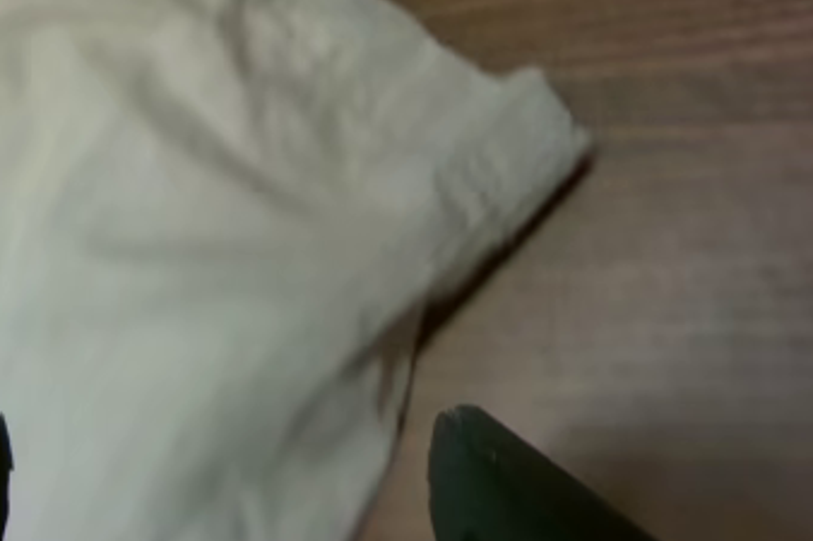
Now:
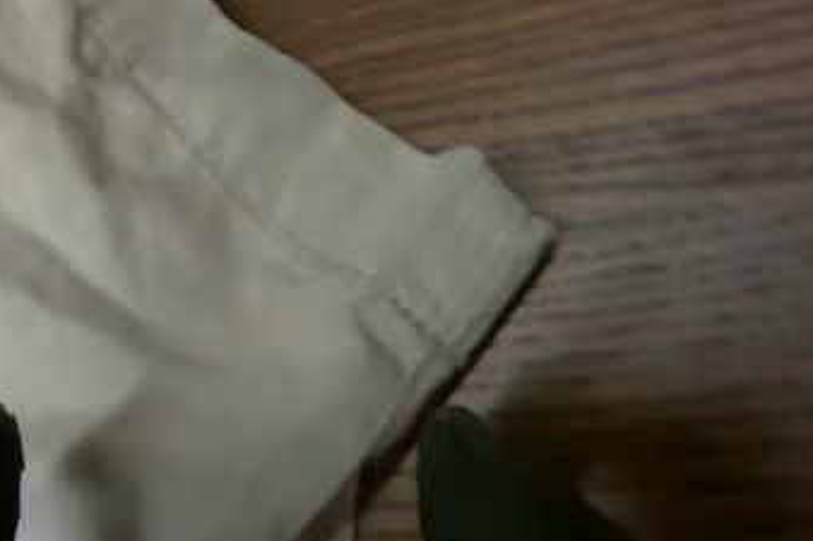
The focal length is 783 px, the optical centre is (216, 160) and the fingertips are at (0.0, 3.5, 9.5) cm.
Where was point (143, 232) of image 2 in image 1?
[272, 115]
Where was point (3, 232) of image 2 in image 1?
[167, 102]
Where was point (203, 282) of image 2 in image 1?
[315, 157]
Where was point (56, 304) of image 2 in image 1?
[203, 158]
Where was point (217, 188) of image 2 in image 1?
[331, 94]
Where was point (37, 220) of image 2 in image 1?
[193, 96]
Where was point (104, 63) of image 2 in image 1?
out of view
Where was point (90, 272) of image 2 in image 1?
[230, 139]
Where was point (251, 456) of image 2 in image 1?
[343, 274]
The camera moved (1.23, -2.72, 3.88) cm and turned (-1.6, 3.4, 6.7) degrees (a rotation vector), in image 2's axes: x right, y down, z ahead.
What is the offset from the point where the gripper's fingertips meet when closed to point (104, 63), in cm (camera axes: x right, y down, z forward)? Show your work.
Same point in image 1: out of view, so can't triangulate
Estimated depth ≈ 16.4 cm
Right of the camera = (x - centre x) × depth / focal length = (104 - 216) × 16.4 / 783 = -2.3 cm
Down from the camera = (y - centre y) × depth / focal length = (63 - 160) × 16.4 / 783 = -2.0 cm
Offset = (right, down, depth) - fingertips = (-2.3, -2.0, 16.4) - (0.0, 3.5, 9.5) = (-2.3, -5.5, 6.9) cm
Between the fingers? no
